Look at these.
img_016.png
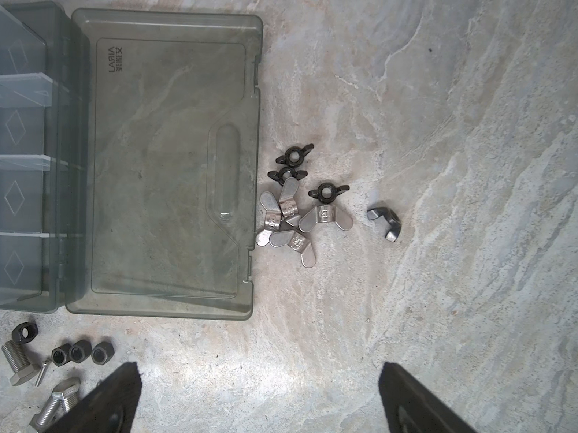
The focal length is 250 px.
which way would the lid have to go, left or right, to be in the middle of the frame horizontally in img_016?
right
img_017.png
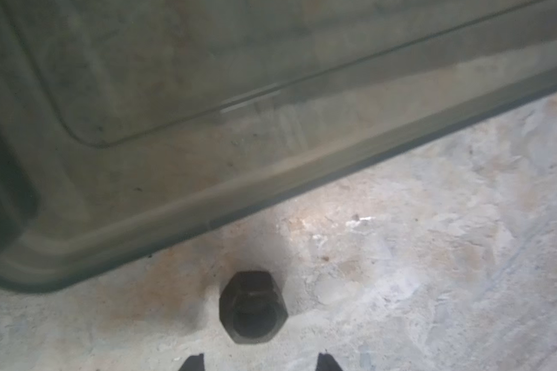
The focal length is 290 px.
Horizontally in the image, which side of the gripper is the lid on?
left
